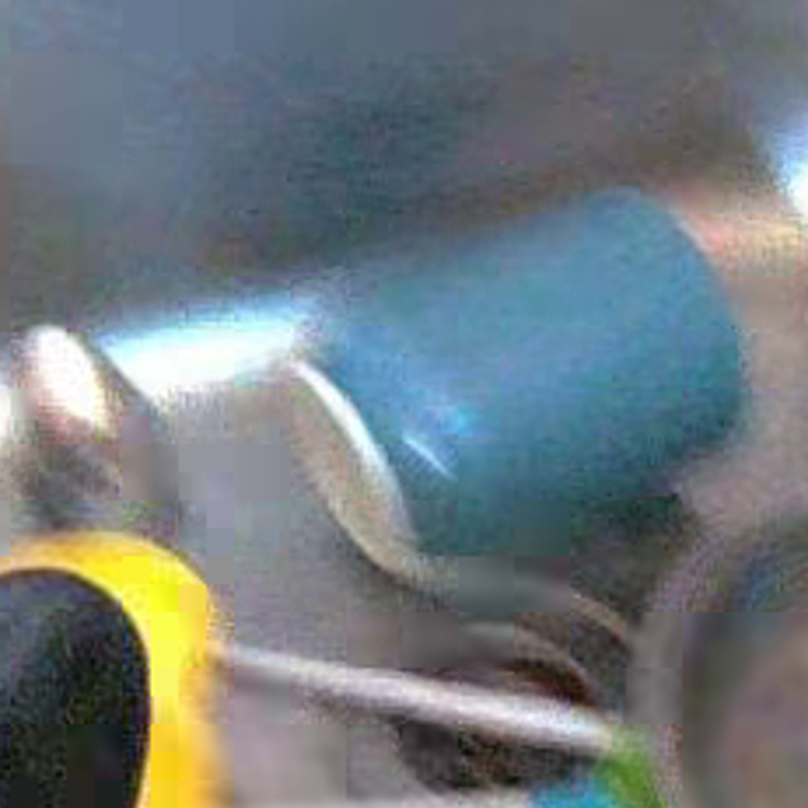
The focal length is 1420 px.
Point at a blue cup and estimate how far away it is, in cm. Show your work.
Position in the image: (522, 379)
Edge pixels: (306, 459), (734, 317)
Size in pixels = sqrt((734 - 306)**2 + (459 - 317)**2) = 451 px
Physical size ~ 10.9 cm
Depth = focal length * physical size / size in pixels = 1420 * 10.9 / 451 = 34.3 cm
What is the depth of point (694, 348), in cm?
33.6
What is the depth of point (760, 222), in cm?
43.2
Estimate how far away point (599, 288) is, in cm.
33.2
